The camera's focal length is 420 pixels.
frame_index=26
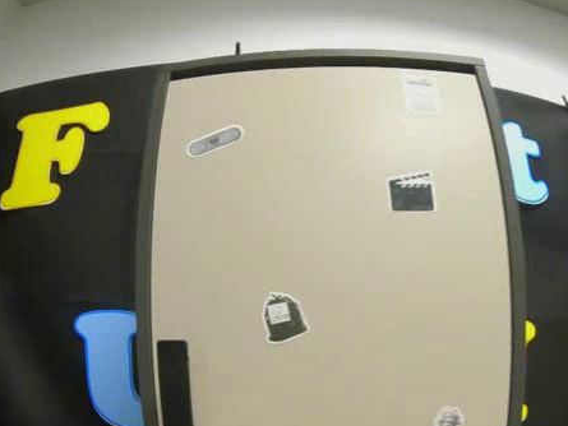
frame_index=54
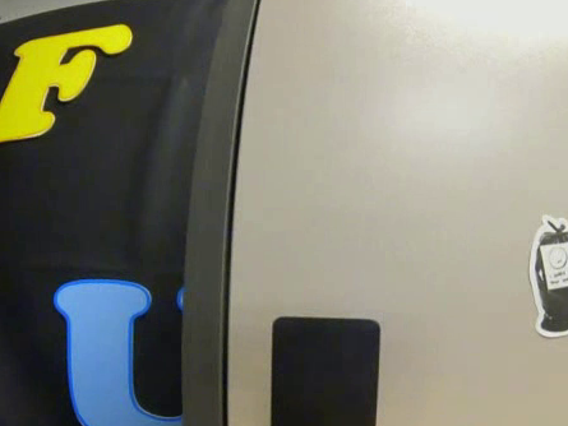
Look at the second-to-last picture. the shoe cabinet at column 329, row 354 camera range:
35.0cm.
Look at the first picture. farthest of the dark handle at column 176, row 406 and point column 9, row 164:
Point column 9, row 164.
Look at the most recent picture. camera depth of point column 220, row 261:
14.0cm.
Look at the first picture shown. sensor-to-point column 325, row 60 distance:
44.9cm.
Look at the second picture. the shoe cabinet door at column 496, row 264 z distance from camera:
13.9cm.
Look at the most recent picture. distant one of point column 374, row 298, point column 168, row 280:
Point column 168, row 280.
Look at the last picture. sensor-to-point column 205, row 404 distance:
12.5cm.
